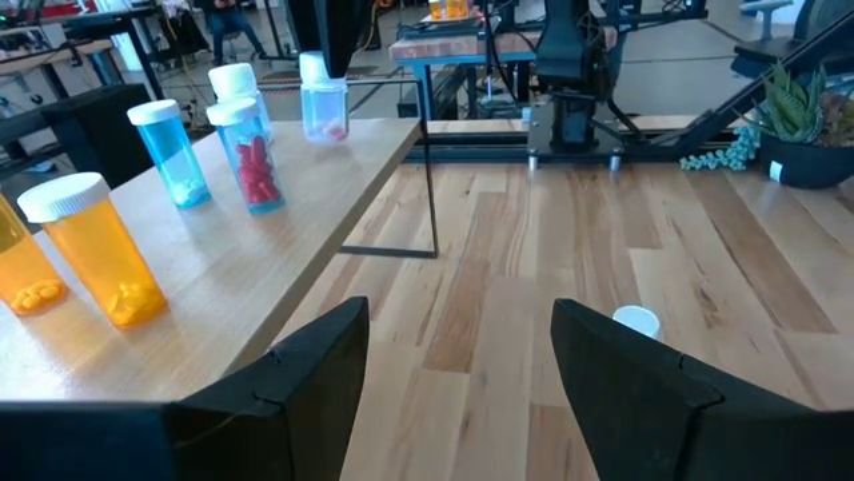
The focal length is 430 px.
From the gripper's fingertips, is the blue bottle near (155,115) at most 50 cm away in a straight line?
Yes
Does moving the blue bottle near (155,115) to where the yellow bottle near (67,205) is mean moving it farther from the camera or closer to the camera?
Closer
If the gripper stays put, must the yellow bottle near (67,205) move to the right to align with it?
Yes
Down or up in the picture: which way must the yellow bottle near (67,205) go to end up at the blue bottle near (155,115)?
Up
